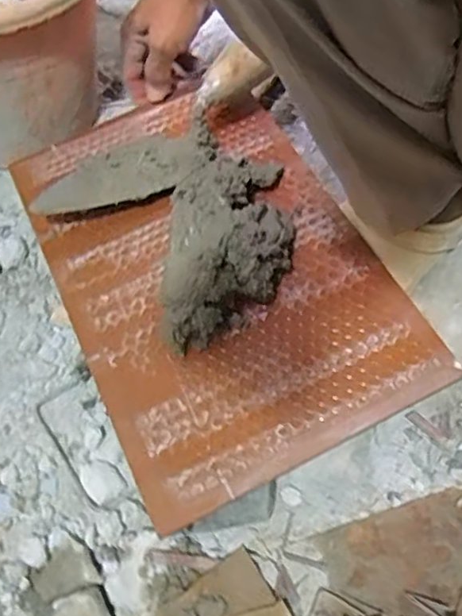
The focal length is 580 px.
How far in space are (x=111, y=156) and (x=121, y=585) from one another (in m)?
0.38

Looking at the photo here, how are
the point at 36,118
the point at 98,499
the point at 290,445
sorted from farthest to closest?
the point at 36,118 → the point at 98,499 → the point at 290,445

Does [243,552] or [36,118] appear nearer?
[243,552]

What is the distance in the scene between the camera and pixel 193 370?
453mm

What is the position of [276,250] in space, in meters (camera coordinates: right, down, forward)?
(0.036, -0.045, 0.462)

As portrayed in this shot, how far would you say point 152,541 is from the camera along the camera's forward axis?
1.455 ft

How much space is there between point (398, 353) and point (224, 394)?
13.5 centimetres

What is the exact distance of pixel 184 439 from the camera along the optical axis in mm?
424

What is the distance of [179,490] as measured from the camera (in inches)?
15.95

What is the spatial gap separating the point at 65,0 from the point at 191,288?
0.26 meters

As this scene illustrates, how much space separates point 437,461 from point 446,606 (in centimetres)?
10.7

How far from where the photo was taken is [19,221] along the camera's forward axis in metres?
0.62

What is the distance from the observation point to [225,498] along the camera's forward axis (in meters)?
0.40

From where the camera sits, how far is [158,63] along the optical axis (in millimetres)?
555

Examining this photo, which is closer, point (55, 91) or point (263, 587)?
point (263, 587)

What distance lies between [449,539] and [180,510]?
0.667 feet

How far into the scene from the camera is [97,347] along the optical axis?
1.550 feet

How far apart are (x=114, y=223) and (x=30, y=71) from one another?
5.90 inches

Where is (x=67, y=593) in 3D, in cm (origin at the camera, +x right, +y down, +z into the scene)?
(-12.1, 21.3, 42.6)

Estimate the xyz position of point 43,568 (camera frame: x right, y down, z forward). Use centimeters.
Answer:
(-14.3, 20.0, 43.9)

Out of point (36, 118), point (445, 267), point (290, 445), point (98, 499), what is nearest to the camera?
point (290, 445)

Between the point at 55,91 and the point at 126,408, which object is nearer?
the point at 126,408

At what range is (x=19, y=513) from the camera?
46.2 cm
